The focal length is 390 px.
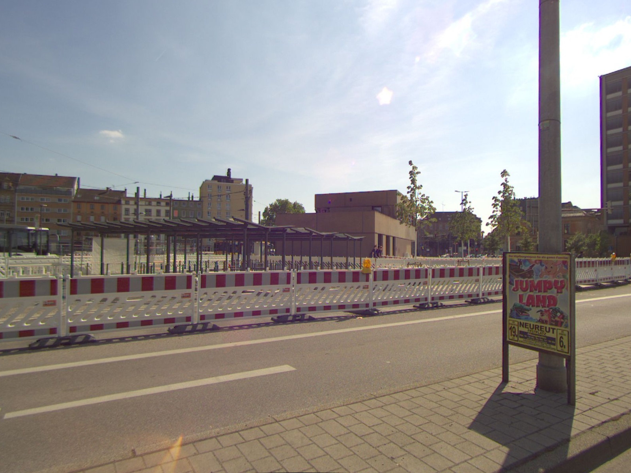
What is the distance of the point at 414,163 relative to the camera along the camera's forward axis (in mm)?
19687

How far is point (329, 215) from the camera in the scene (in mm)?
32833

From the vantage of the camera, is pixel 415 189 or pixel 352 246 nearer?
pixel 415 189

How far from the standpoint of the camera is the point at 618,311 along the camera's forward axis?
8800mm

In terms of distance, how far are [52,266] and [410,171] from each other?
17528mm

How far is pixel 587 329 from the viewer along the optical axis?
6954mm

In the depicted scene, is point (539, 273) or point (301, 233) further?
point (301, 233)

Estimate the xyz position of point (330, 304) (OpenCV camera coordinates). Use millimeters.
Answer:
(354, 1528, 9157)

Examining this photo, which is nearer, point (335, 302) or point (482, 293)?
point (335, 302)

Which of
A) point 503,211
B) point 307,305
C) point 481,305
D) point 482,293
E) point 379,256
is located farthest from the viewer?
point 379,256

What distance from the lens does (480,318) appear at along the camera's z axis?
8.14 meters

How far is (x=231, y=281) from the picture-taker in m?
7.82

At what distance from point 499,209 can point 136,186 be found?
30.7 meters

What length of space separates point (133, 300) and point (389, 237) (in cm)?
2898

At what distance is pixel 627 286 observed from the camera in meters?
15.4

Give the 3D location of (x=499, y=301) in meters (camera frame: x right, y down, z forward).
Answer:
(1.85, 0.63, 3.96)

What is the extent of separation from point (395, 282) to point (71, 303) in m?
11.4

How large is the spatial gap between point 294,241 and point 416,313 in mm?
25468

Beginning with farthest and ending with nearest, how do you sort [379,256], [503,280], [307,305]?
[379,256], [307,305], [503,280]

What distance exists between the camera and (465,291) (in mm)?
11784

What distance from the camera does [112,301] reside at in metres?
11.5

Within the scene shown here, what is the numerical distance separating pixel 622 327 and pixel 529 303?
426 centimetres

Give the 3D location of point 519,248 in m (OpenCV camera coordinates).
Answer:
(2.03, 0.12, 3.95)
